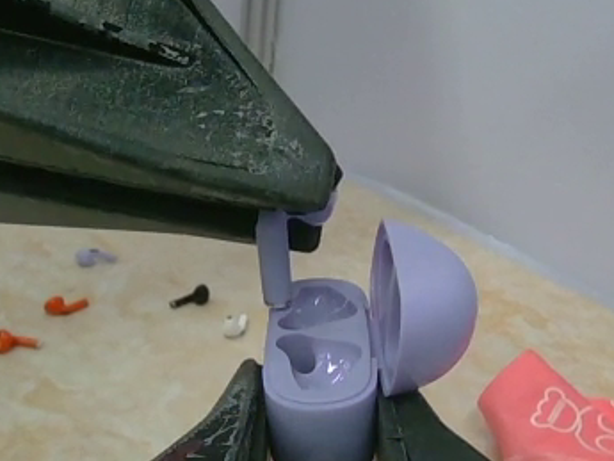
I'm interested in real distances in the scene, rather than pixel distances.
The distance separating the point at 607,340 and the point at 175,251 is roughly 15.5 inches.
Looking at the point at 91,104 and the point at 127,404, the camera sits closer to the point at 91,104.
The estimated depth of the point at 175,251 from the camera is 25.6 inches.
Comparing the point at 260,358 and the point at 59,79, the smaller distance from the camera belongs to the point at 59,79.
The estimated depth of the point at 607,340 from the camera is 22.9 inches.
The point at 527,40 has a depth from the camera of 26.2 inches.
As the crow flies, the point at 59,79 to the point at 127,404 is 14.2 inches.
